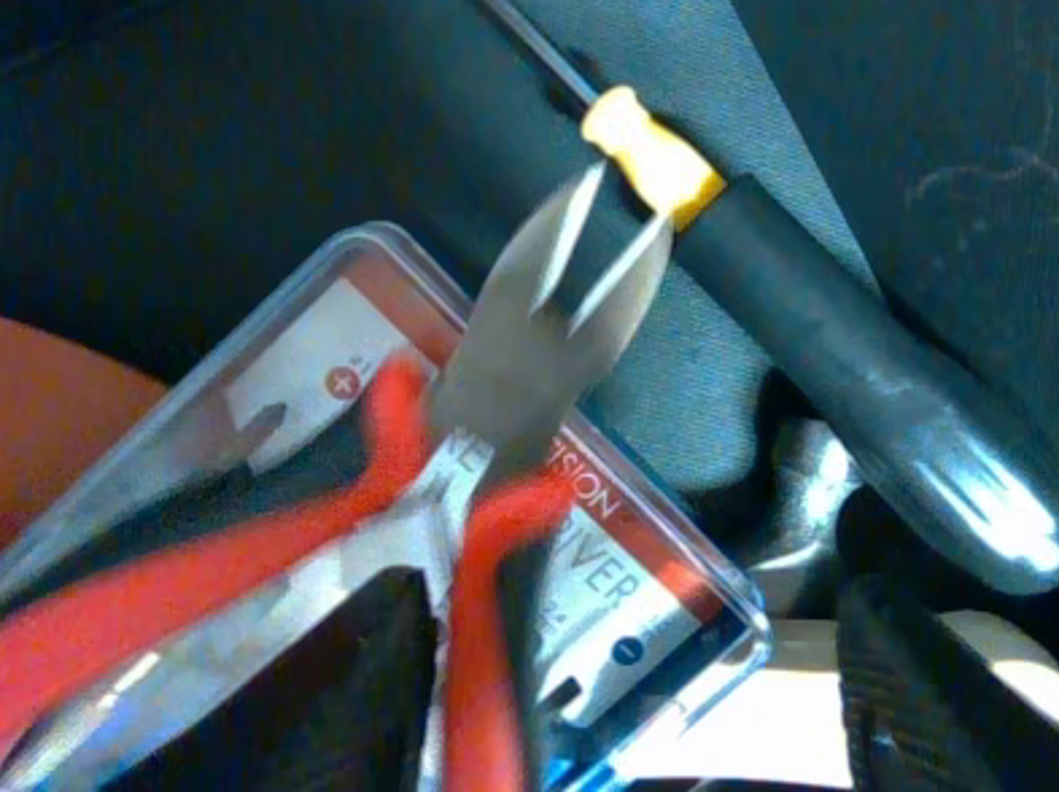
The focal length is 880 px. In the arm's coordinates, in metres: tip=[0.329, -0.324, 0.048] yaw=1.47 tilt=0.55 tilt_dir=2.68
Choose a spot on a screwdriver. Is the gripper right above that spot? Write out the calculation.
Screwdriver: pixel (944, 451)
Where the gripper would land: (600, 566)
Offset right in the picture ~ 0.051 m
Offset up in the picture ~ 0.015 m
Picture right, in the arm's axes = (cos(yaw), sin(yaw)) = (cos(1.47), sin(1.47)) = (0.101, 0.995)
Picture up, in the arm's axes = (-sin(yaw), cos(yaw)) = (-0.995, 0.101)
Move = offset right * picture right + offset up * picture up = 0.051 * (0.101, 0.995) + 0.015 * (-0.995, 0.101) = (-0.010, 0.052) m
New position = tip + move = (0.329, -0.324) + (-0.010, 0.052) = (0.319, -0.272) m
Distance to move = sqrt((-0.010)**2 + 0.052**2) = 0.053 m
Lined up (within 0.02 m)? 0.053 >= 0.02, so no
